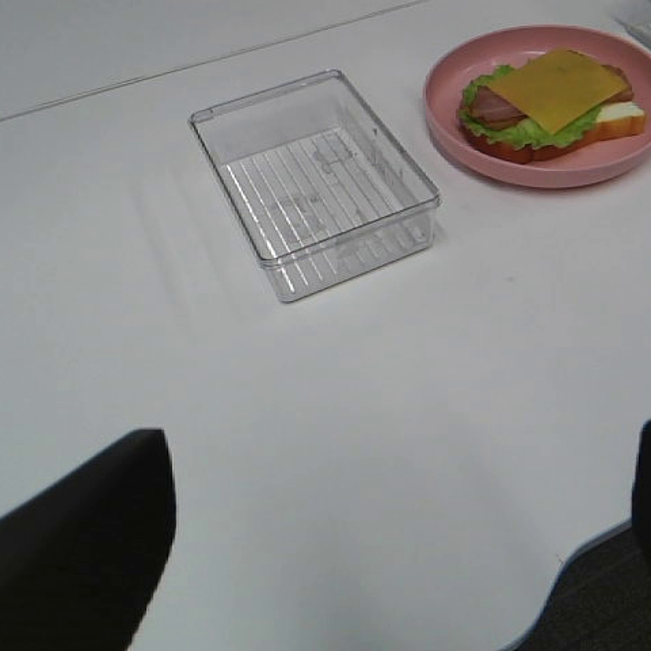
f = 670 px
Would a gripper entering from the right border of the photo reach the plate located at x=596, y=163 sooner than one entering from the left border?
yes

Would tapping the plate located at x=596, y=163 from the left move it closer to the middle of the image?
no

